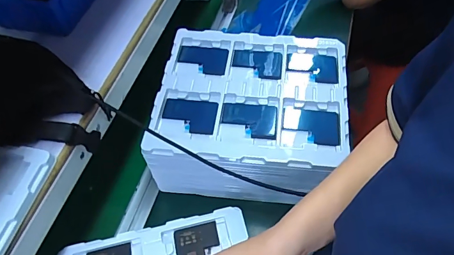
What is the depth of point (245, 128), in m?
0.609
